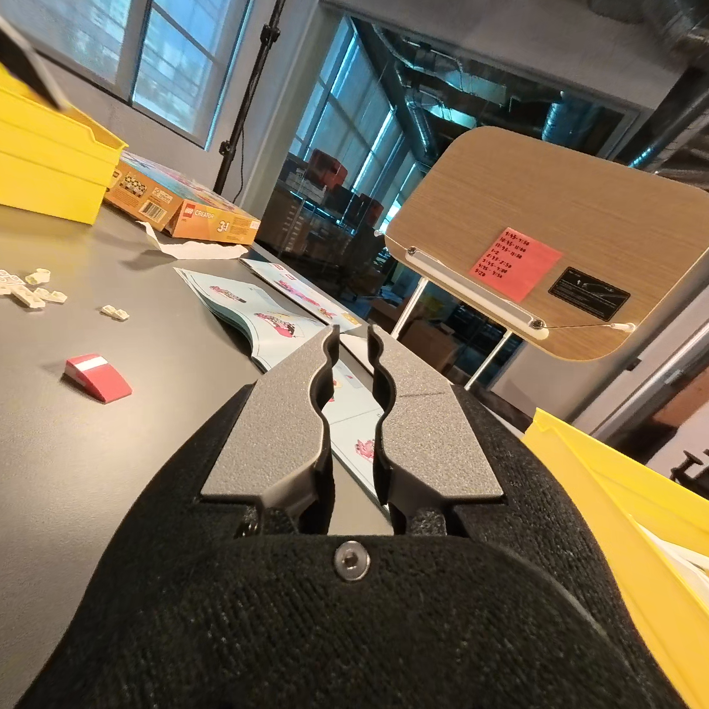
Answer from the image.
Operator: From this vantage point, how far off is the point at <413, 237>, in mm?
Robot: ~447 millimetres
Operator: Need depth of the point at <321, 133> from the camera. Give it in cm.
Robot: ~408.3 centimetres
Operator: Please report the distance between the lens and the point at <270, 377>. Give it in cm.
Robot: ~9.9 centimetres
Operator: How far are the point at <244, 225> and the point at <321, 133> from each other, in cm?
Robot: ~442.8 centimetres
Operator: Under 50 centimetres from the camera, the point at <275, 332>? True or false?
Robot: true
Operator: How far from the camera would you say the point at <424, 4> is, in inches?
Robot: ~94.8 inches
